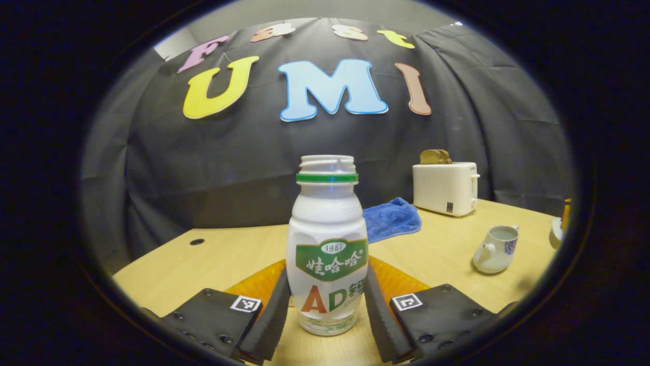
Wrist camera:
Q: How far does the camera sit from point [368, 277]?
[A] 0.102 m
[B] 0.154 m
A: A
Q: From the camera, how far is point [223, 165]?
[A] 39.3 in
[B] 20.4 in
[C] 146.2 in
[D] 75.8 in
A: B
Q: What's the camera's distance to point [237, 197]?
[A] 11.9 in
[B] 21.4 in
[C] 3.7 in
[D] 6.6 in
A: B
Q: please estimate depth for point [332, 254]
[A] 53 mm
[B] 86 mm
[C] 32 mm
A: B
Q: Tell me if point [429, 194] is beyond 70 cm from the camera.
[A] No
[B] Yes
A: A
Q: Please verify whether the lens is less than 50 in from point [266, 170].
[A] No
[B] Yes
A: B
